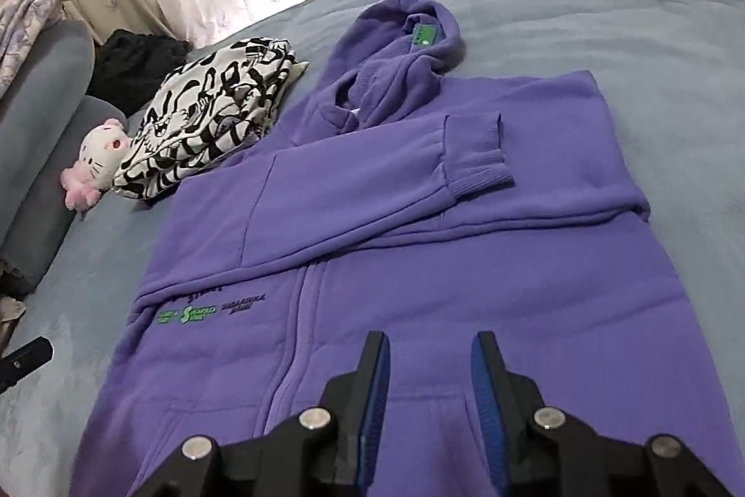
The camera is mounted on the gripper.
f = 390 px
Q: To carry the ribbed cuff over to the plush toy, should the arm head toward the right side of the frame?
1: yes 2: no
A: 2
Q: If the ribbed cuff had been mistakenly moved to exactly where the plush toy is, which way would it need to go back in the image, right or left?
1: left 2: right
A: 2
